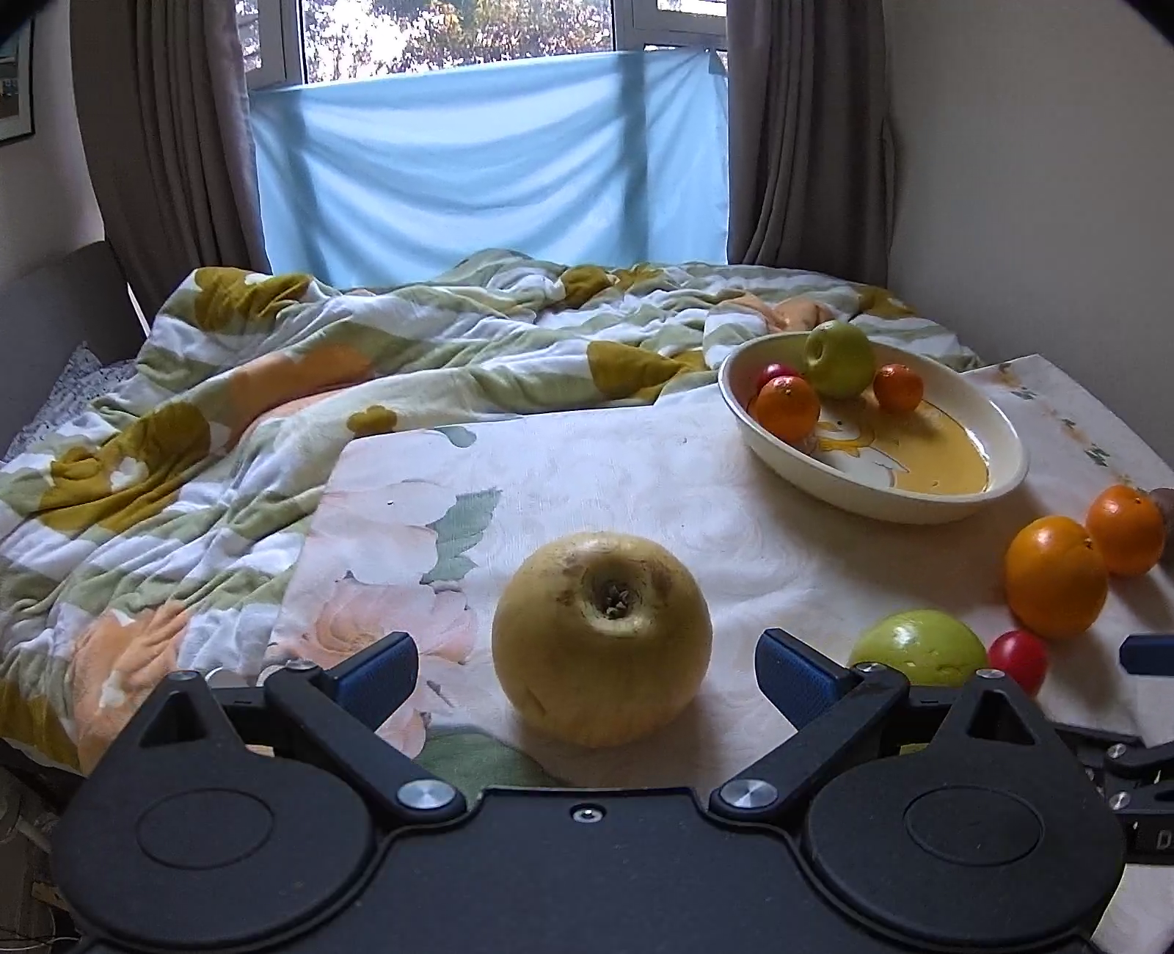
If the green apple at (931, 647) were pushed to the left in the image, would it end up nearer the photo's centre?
Yes.

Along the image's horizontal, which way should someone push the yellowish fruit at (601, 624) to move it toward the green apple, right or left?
Right.

